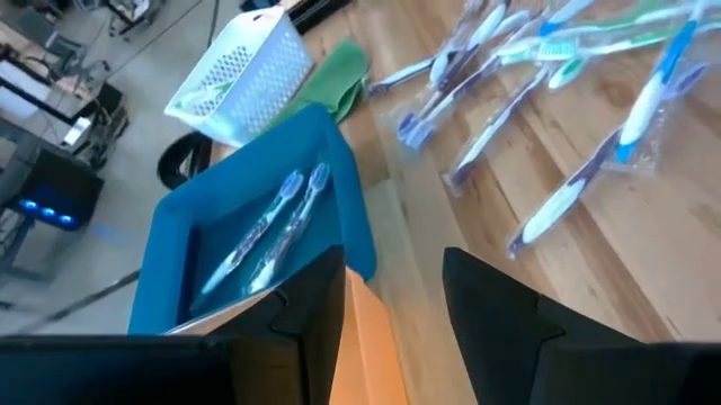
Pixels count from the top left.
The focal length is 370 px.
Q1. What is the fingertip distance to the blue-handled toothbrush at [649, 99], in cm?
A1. Distance is 26.1 centimeters.

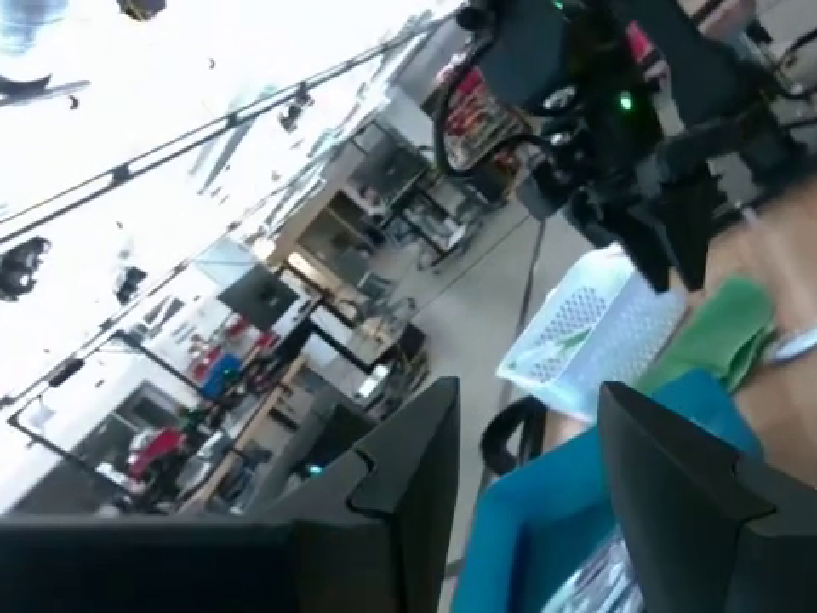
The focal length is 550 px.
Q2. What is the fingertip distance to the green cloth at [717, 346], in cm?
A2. Distance is 44.4 centimeters.

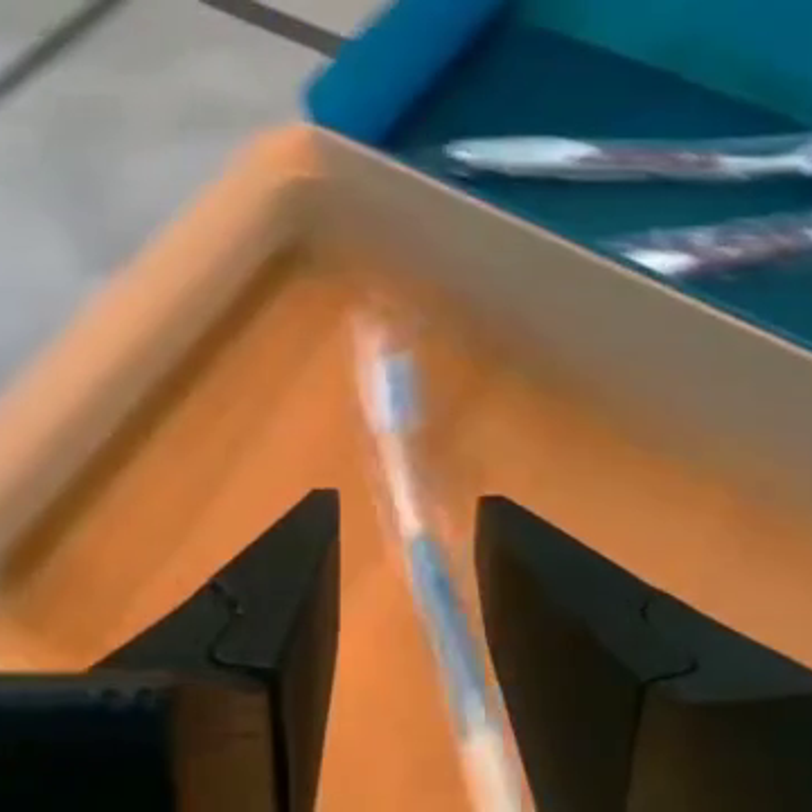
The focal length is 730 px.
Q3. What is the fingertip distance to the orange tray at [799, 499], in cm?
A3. Distance is 17.8 centimeters.

